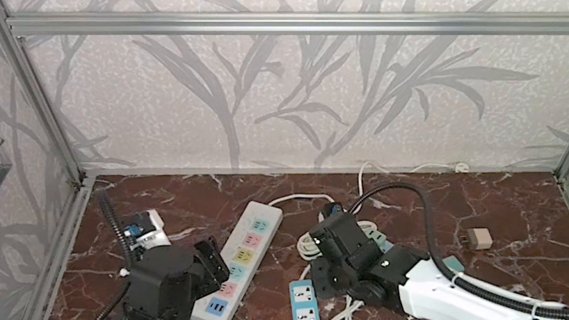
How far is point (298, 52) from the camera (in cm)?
104.8
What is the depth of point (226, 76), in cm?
108.9
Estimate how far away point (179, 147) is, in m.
1.241
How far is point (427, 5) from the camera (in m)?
0.971
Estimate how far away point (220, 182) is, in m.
1.237
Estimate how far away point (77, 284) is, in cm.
104.8
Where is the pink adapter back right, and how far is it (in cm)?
(481, 239), 109.1 cm
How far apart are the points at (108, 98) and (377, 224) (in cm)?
65.2
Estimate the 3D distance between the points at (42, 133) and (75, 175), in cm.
14.8
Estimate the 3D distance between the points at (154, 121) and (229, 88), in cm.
20.1
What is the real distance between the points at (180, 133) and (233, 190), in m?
0.180
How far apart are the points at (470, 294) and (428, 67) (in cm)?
65.9
